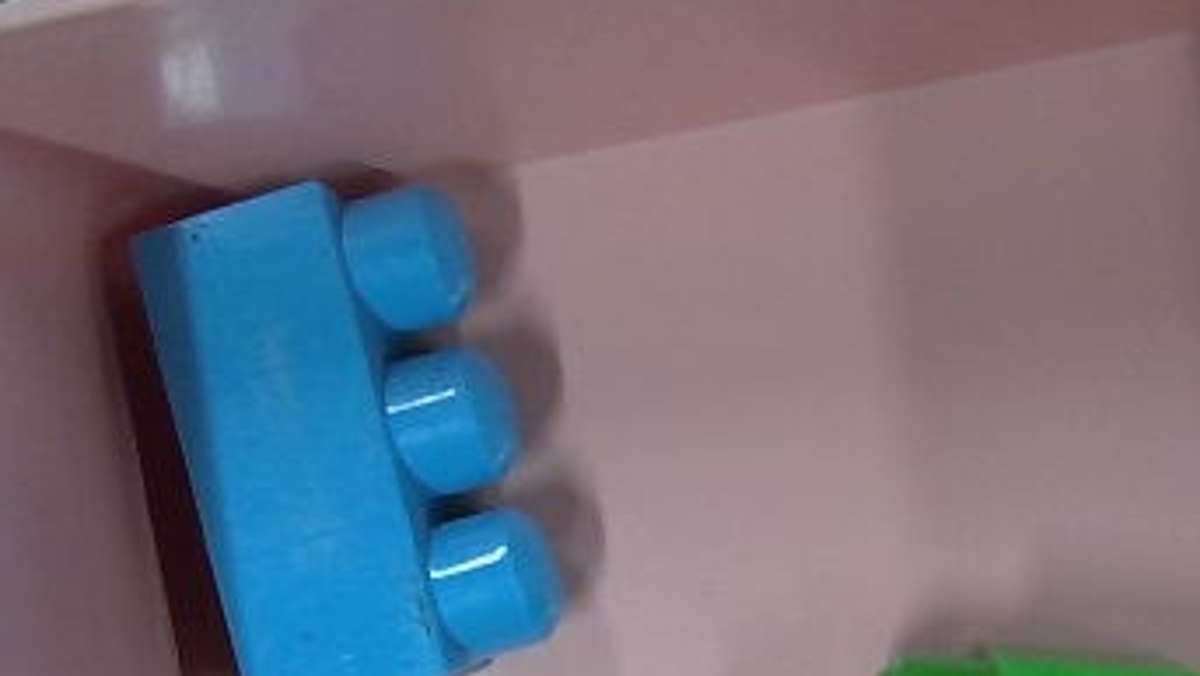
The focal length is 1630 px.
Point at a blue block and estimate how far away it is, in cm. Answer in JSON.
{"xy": [334, 436], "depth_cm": 29.7}
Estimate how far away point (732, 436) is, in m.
0.323
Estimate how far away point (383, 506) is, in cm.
29.5
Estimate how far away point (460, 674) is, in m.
0.301
